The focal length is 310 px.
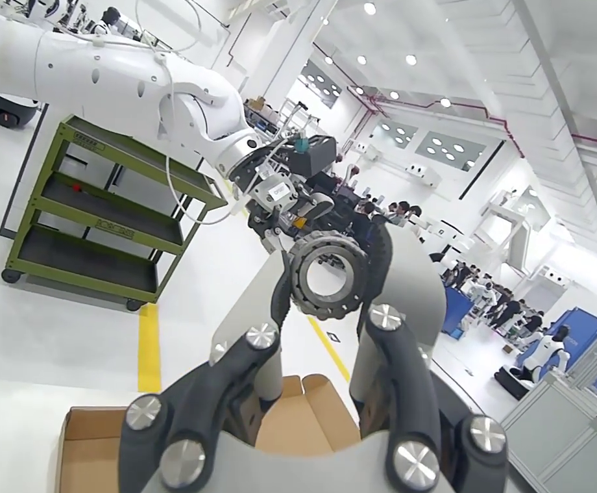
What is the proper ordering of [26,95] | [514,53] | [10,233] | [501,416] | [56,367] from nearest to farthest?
[26,95]
[56,367]
[10,233]
[501,416]
[514,53]

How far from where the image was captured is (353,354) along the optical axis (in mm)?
2409

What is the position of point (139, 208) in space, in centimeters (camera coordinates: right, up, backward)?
(-81.7, 19.5, -160.8)

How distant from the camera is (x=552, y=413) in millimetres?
1962

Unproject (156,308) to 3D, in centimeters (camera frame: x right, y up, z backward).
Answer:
(-77.2, -33.5, -168.9)

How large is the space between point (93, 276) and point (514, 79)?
5.24 meters

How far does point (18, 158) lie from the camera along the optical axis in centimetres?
220.9

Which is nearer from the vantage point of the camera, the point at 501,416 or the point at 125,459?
the point at 125,459

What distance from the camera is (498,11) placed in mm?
3232

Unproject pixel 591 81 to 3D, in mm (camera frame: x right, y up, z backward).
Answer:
(3752, 2130, -3557)

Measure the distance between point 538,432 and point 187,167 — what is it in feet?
9.43

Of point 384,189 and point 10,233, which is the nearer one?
point 10,233

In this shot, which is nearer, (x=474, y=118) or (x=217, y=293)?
(x=217, y=293)

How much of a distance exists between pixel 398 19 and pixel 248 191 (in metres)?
5.86

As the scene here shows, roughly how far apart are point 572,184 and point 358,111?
432.5cm

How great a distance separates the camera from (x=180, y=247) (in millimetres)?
1498

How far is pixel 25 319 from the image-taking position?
1226 millimetres

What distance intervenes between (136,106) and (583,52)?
510.4 centimetres

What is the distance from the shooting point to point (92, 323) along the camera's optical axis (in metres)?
1.39

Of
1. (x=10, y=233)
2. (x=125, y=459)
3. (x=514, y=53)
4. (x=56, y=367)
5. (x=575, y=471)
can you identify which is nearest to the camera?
(x=125, y=459)

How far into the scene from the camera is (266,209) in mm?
427

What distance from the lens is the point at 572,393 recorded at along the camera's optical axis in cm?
191.0

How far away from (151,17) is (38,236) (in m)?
6.09
